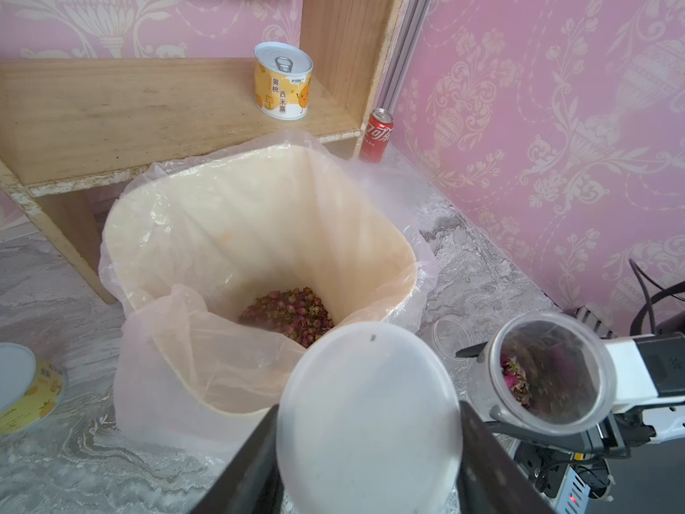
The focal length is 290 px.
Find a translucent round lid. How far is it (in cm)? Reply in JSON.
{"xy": [368, 418], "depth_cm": 8.2}
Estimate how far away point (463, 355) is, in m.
0.266
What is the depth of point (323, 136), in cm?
41.9
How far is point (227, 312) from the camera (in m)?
0.405
